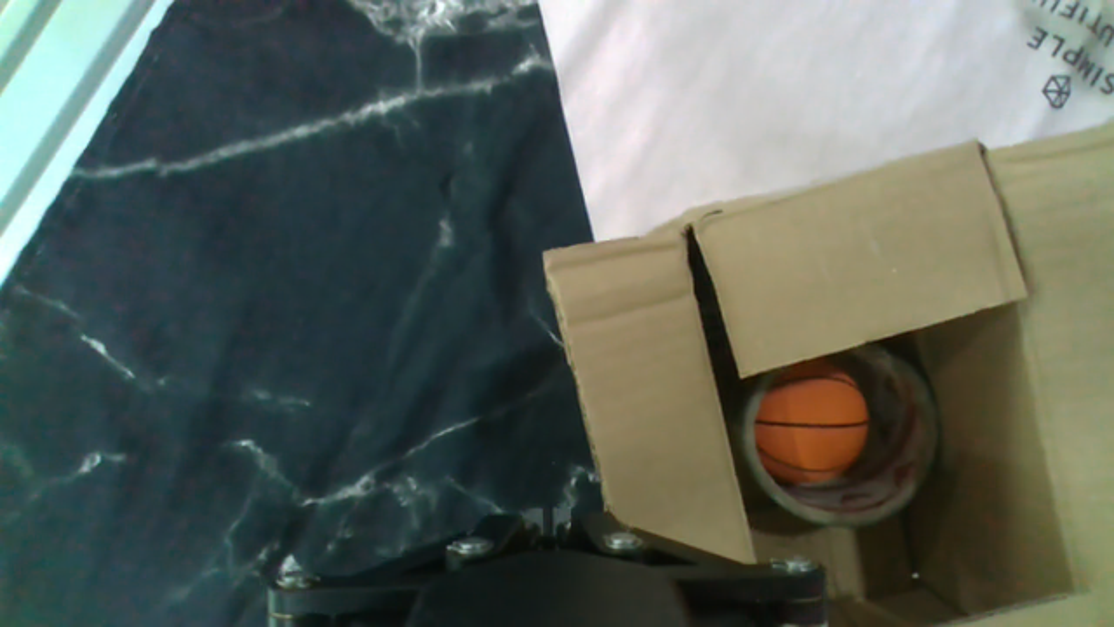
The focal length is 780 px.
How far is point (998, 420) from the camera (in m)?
0.305
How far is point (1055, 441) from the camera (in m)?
0.276
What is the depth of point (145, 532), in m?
0.410
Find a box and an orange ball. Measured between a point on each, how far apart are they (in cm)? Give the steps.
Box: pixel (902, 253), depth ≈ 28.0 cm
Orange ball: pixel (813, 417), depth ≈ 35.8 cm
Offset across the image ≈ 6.9 cm
Depth offset = 35.8 - 28.0 = 7.8 cm
Distance = √(offset across the image² + depth offset²) = √(6.9² + 7.8²) = 10.4 cm
